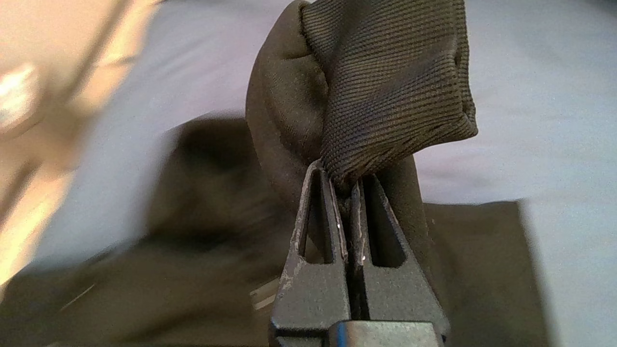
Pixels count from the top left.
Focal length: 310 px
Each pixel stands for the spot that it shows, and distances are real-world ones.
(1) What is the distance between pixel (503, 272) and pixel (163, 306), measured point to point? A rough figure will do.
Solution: 0.34m.
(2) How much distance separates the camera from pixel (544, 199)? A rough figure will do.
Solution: 0.40m.
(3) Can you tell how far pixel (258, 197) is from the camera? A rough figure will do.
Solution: 0.36m.
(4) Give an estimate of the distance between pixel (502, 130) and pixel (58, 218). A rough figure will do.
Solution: 0.64m.
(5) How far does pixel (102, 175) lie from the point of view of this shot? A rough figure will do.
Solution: 0.44m.
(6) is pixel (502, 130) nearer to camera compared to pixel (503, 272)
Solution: No.
